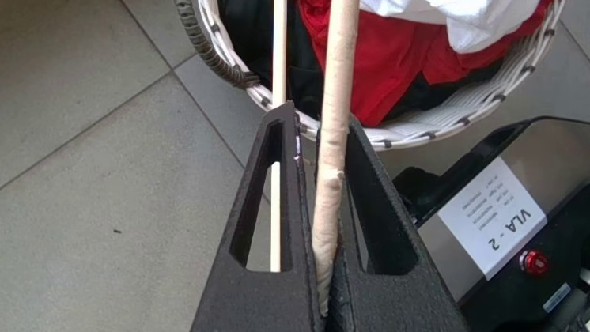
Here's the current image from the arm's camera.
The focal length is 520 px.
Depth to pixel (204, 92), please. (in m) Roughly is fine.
0.77 m or so.
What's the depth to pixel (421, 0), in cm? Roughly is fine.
Depth: 40 cm.
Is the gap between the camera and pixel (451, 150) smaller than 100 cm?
Yes.
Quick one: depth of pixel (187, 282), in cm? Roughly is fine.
Estimated at 76 cm.
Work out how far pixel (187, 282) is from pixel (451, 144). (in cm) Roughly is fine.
46 cm
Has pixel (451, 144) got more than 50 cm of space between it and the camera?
Yes.
